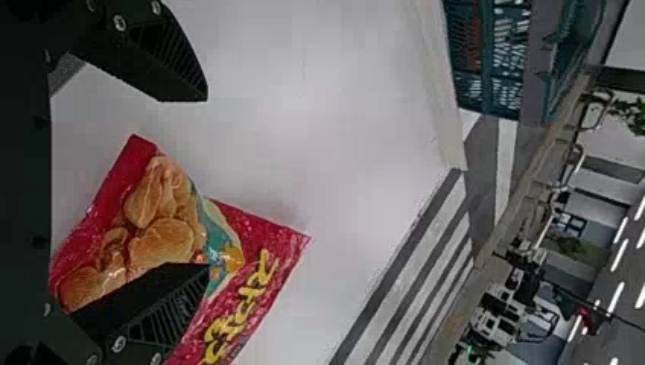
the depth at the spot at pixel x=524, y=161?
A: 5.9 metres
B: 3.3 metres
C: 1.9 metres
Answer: A
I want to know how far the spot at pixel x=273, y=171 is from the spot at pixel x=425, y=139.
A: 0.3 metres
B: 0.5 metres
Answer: A
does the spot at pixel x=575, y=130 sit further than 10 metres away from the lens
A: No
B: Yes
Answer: A
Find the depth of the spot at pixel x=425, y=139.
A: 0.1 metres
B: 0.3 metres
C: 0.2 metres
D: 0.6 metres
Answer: D
